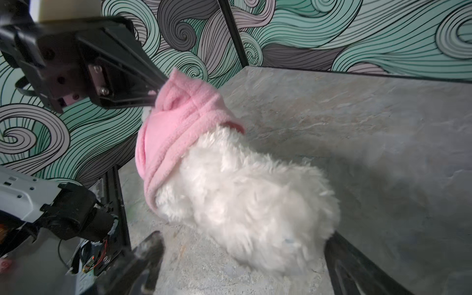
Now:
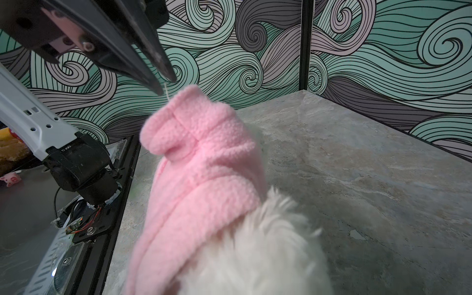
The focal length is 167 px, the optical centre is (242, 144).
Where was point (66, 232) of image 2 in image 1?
[85, 272]
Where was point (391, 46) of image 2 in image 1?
[294, 5]
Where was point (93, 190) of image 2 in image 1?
[93, 229]
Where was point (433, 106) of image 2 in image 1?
[337, 43]
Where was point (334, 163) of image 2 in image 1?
[282, 117]
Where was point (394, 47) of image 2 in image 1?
[296, 6]
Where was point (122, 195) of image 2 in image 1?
[121, 222]
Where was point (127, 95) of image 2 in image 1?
[83, 138]
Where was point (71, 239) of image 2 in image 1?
[92, 274]
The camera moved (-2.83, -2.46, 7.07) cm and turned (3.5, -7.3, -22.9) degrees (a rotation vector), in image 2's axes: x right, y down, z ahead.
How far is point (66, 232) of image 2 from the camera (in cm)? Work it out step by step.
In image 1: (85, 272)
Lens distortion: small, but non-square pixels can throw off triangulation
Depth ≈ 33.1 cm
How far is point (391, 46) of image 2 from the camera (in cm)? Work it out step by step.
In image 1: (294, 5)
Lens distortion: small, but non-square pixels can throw off triangulation
Depth ≈ 44.8 cm
